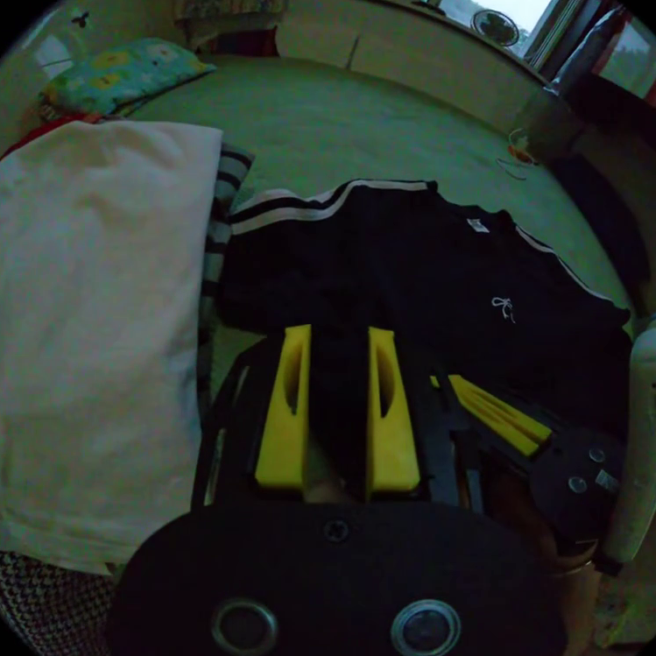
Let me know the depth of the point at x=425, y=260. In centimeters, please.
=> 31.7 centimeters
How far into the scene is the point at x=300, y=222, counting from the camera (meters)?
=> 0.275 meters
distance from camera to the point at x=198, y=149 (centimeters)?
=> 19.4 centimeters
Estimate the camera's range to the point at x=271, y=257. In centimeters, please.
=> 26.5 centimeters
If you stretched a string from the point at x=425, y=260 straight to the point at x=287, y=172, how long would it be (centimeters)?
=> 26.3 centimeters
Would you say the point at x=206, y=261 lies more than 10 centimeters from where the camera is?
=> yes
